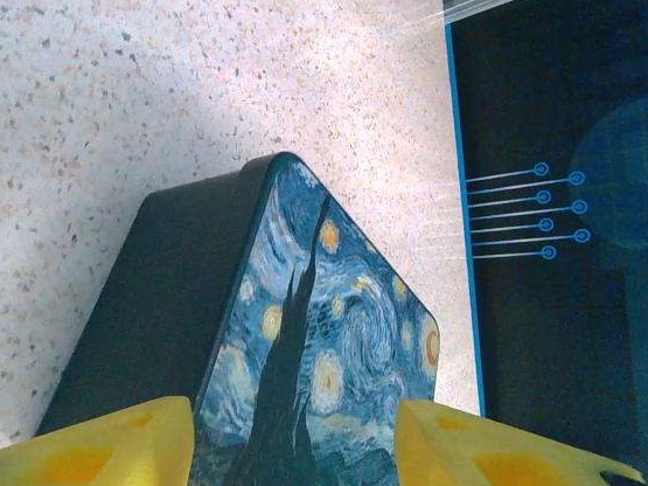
Q: On which side, left or right, of the fingers is the painted tin at (334,361)?
A: For alignment with the painted tin at (334,361), the direction of travel is right.
Q: What is the forward (approach-axis) distance from the jaw tips to the painted tin at (334,361)?
A: Along the gripper's pointing direction, the painted tin at (334,361) lies ahead of the fingertips by 7 cm.
